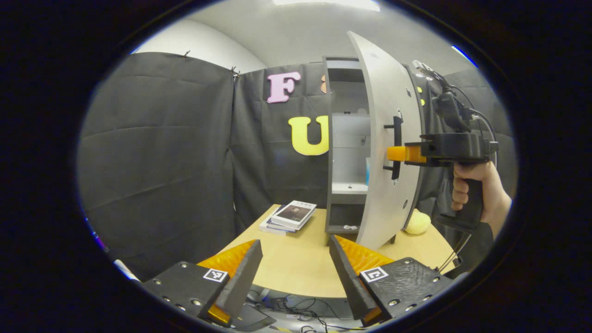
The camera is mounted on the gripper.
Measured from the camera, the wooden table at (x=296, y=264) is 540 mm away.
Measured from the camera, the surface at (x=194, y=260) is 719 mm away.
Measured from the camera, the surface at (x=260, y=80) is 1067 mm away.
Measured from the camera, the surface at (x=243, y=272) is 83 mm away.
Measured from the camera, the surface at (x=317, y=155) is 1080 mm away.
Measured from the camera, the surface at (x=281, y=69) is 1049 mm away.
